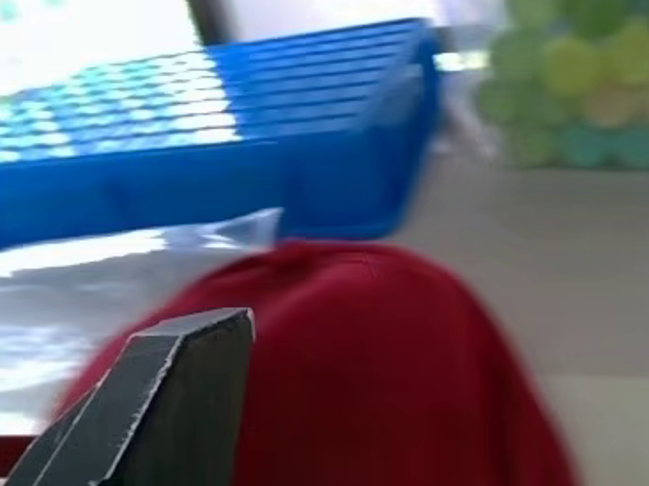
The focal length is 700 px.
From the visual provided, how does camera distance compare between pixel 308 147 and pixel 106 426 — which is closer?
pixel 106 426

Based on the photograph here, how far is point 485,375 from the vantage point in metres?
0.192

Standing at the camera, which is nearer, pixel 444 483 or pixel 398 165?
pixel 444 483

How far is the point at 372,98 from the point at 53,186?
0.540 ft

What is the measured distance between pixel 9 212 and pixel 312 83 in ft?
0.564

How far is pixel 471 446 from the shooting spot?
0.581ft

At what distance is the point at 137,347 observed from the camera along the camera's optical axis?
0.261 feet

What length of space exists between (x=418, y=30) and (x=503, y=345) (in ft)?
0.969

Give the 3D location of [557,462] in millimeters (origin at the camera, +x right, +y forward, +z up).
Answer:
(64, 182, -60)

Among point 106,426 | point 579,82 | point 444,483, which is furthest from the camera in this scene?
point 579,82

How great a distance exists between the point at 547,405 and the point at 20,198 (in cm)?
28.9

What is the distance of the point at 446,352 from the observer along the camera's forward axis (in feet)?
0.612

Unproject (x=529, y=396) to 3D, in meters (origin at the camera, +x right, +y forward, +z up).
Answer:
(0.059, 0.192, -0.044)

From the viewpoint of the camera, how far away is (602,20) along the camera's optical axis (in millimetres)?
297

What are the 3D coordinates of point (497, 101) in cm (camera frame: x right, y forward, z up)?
(8.7, 34.9, 7.1)

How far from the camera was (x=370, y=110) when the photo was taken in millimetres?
340

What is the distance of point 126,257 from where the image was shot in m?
0.356

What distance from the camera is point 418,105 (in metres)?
0.405

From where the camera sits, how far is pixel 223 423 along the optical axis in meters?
0.085

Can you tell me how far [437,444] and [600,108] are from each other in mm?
208

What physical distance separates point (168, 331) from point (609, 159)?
0.959ft

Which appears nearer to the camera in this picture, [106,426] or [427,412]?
[106,426]

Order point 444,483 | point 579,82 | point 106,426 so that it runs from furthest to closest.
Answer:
point 579,82 → point 444,483 → point 106,426
